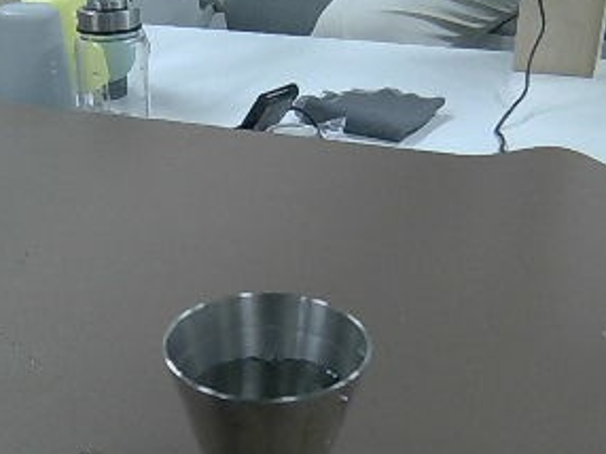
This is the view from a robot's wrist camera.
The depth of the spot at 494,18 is 156 cm.
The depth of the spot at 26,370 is 42 cm.
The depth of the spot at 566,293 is 50 cm.
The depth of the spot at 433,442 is 38 cm.
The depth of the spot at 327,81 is 121 cm.
